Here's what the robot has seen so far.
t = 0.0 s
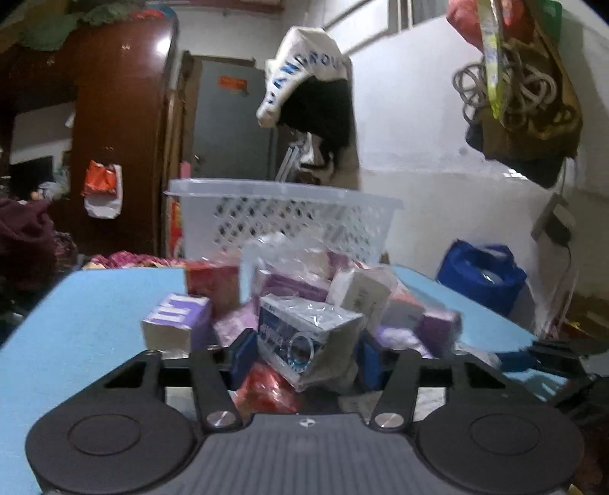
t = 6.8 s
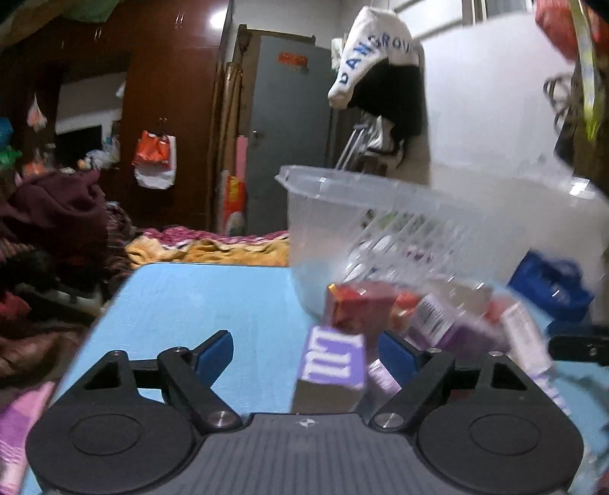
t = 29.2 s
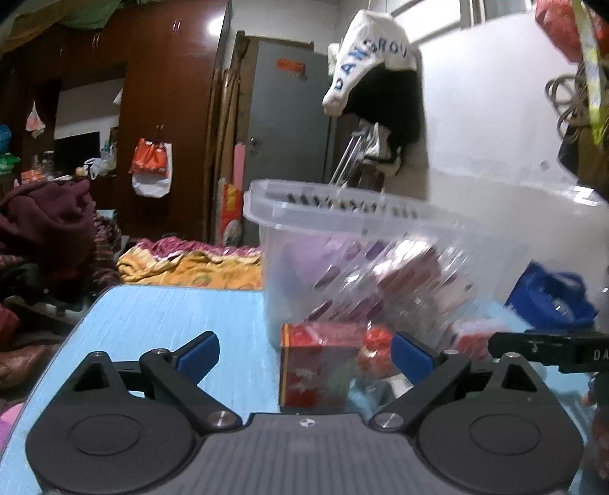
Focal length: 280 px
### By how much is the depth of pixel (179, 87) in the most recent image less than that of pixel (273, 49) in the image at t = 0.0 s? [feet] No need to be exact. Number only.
2

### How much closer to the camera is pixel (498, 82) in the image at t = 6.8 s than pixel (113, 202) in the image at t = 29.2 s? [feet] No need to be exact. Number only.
4

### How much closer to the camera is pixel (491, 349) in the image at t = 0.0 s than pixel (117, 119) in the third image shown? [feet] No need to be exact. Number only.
6

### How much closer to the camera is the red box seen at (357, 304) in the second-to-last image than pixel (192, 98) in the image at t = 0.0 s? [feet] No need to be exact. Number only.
7

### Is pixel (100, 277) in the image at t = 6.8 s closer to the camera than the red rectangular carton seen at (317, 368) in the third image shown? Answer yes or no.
No.

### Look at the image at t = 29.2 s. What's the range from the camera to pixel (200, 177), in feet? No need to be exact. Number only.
7

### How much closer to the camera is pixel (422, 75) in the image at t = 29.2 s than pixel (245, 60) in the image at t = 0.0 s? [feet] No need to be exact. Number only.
4

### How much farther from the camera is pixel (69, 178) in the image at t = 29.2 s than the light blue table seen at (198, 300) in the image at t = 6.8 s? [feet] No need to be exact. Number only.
5

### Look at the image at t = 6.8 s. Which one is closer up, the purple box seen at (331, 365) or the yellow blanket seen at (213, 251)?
purple box

